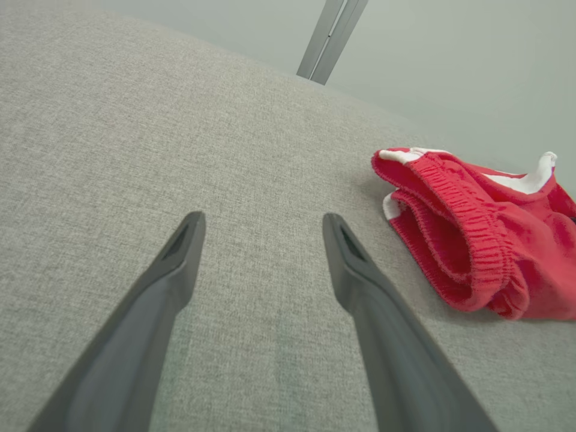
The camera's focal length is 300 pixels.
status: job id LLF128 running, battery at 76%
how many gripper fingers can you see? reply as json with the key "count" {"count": 2}
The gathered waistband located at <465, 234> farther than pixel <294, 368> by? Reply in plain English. Around 3.0 cm deeper.
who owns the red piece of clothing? can't tell from the photo
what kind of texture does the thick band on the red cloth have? ribbed
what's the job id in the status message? LLF128
